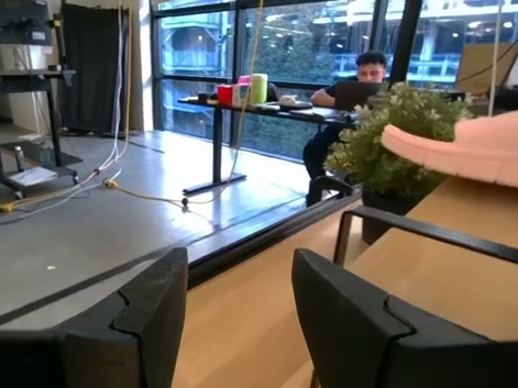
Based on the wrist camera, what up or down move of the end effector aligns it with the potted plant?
0.015 metres up
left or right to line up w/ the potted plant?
right
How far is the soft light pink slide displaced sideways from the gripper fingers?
0.239 metres right
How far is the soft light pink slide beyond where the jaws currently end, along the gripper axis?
approx. 0.193 metres
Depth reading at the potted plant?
approx. 0.431 metres
